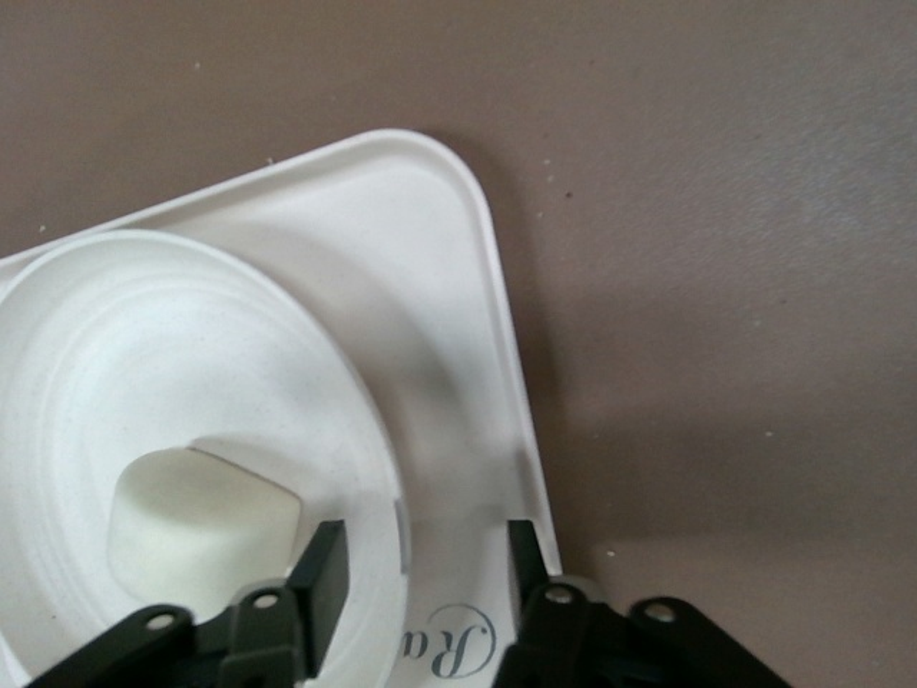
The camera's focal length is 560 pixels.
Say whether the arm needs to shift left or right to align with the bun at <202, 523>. From what I can see, left.
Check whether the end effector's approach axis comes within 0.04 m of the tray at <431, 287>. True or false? False.
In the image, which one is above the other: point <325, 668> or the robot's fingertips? The robot's fingertips appear above point <325, 668> in the image.
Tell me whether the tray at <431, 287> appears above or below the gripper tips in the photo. In the photo, the tray at <431, 287> is above the gripper tips.
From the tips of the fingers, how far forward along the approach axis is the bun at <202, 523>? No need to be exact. I'd say 0.01 m.
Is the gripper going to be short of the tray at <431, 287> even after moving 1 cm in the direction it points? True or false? True.
